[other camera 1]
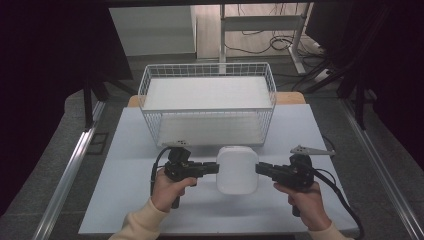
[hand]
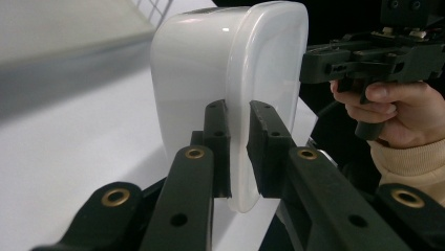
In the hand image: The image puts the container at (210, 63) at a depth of 12.7 centimeters.
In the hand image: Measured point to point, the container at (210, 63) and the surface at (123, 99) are 16.5 centimeters apart.
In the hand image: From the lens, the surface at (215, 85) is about 12.9 centimeters away.
